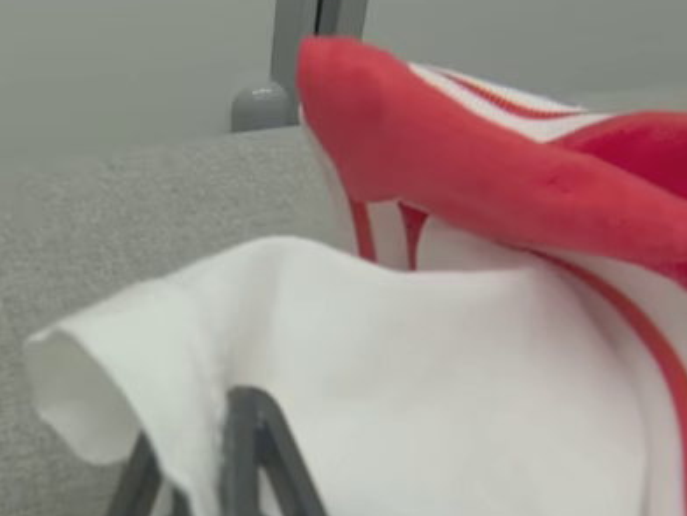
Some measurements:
Prompt: Estimate the true distance between pixel (9, 311) and pixel (360, 123). (in m) Digits only.
Response: 0.094

Prompt: distance camera pixel (60, 100)
(in m) Digits only.
Response: 0.527

Prompt: Give me the depth of pixel (670, 65). (in m) Digits only.
Response: 0.699

Prompt: Estimate how far pixel (647, 257) lies from pixel (416, 93) in the physical scene. (in m) Digits only.
Response: 0.047

Prompt: If I'm looking through this camera, how far away is pixel (9, 311) (m)? Digits only.
Response: 0.192

Prompt: Tell me whether pixel (360, 123) is closer to the camera than pixel (137, 39). (yes/no)
Response: Yes

Prompt: Compute the depth of pixel (416, 93) in camera coordinates. (in m) Digits only.
Response: 0.156

Prompt: What is the depth value of pixel (647, 257) (m)? Digits only.
Response: 0.144

